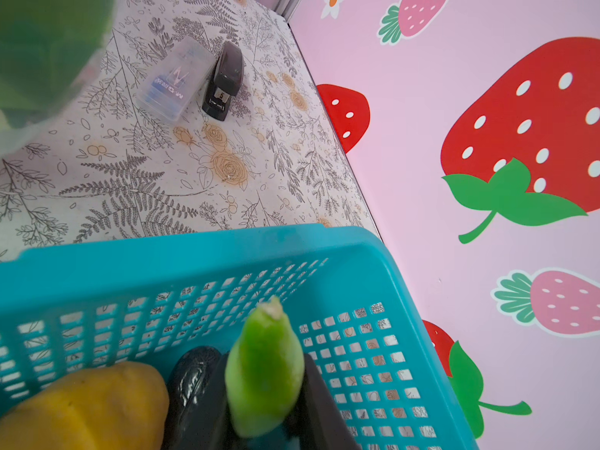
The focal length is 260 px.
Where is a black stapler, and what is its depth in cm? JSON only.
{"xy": [224, 81], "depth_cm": 27.4}
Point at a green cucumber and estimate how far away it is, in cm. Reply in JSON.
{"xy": [264, 382], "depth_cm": 6.7}
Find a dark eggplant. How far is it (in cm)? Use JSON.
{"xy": [190, 382], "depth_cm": 14.8}
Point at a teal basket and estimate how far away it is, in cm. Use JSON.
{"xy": [142, 251], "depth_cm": 9.7}
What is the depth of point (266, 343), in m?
0.066
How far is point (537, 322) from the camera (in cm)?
30.0
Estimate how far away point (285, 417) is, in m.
0.074
